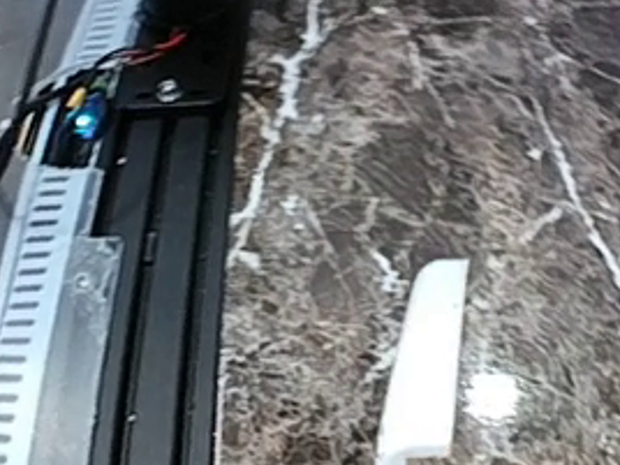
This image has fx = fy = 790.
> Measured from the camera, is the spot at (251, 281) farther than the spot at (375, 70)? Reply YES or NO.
NO.
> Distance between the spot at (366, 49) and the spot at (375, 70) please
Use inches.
Approx. 0.8 in.
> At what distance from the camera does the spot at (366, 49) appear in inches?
Approx. 20.0 in.
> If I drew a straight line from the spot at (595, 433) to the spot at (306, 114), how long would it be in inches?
Approx. 9.9 in.
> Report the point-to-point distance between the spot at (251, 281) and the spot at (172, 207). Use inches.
Approx. 2.7 in.
